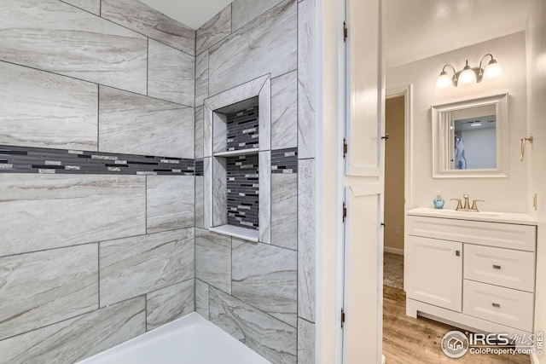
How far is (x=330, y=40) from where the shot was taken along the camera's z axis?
1.13 m

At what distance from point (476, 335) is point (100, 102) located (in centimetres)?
332

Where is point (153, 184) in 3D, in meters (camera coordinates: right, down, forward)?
(-0.79, 0.02, 1.60)

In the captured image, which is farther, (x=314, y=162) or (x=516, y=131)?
(x=516, y=131)

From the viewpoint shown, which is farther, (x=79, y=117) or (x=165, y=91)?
(x=165, y=91)

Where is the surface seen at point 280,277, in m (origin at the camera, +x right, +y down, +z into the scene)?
(0.04, 0.50, 1.26)

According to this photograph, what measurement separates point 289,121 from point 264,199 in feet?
1.41

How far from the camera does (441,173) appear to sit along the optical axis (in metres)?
2.58

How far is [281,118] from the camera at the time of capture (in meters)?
1.25

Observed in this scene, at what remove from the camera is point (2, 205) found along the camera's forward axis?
111cm

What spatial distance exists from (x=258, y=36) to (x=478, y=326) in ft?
9.18

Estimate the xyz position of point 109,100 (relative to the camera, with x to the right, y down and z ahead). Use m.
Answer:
(-0.95, -0.48, 1.41)

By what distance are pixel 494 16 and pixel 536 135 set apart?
3.66 feet

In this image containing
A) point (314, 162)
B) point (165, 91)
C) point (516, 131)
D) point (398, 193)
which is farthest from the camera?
point (398, 193)

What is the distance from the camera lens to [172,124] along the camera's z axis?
170 cm

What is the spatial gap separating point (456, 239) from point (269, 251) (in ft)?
5.95

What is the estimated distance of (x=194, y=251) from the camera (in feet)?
5.99

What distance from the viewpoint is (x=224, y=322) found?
159 cm

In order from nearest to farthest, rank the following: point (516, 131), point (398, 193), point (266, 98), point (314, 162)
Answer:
point (314, 162)
point (266, 98)
point (516, 131)
point (398, 193)

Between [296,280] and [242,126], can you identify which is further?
[242,126]

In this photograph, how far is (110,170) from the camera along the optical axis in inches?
55.8

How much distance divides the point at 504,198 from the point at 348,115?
2171mm

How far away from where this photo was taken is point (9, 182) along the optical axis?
1.12m
